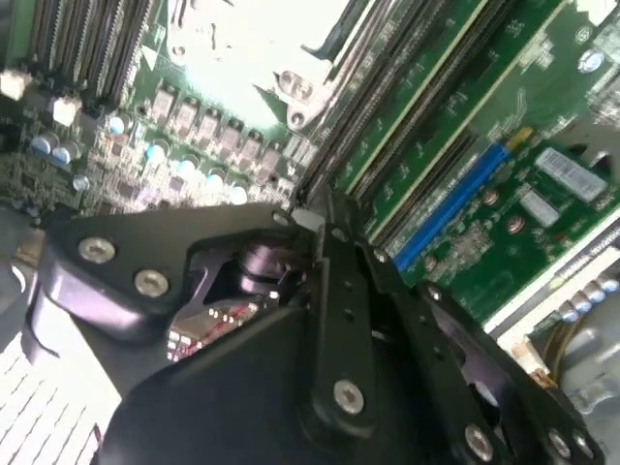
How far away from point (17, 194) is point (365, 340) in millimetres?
202

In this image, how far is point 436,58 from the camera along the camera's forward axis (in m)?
0.16

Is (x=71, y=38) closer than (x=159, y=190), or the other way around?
(x=71, y=38)

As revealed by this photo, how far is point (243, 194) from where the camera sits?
18.7 cm

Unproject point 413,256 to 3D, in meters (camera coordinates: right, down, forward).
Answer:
(0.055, 0.013, 0.200)

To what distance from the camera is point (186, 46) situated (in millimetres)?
154

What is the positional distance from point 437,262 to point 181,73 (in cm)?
14.2

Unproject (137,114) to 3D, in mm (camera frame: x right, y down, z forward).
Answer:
(-77, -52, 171)

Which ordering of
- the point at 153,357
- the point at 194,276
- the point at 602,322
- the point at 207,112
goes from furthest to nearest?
the point at 602,322, the point at 207,112, the point at 194,276, the point at 153,357

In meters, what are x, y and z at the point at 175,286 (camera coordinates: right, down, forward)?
(-0.025, 0.011, 0.073)

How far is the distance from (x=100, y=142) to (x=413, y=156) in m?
0.14

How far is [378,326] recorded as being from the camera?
10.3 cm

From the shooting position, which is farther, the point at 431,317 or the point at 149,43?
the point at 149,43

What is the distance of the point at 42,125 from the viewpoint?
0.570ft

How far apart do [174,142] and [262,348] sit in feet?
0.43

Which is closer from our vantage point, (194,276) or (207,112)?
(194,276)

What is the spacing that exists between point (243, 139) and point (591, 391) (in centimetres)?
23.0

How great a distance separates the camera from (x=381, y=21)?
0.487 feet

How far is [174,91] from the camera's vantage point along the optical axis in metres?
0.16

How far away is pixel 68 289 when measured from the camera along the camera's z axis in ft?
0.22

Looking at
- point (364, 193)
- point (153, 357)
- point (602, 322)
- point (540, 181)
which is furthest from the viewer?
point (602, 322)

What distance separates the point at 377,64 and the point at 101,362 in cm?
14.5

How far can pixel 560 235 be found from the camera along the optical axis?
0.419ft
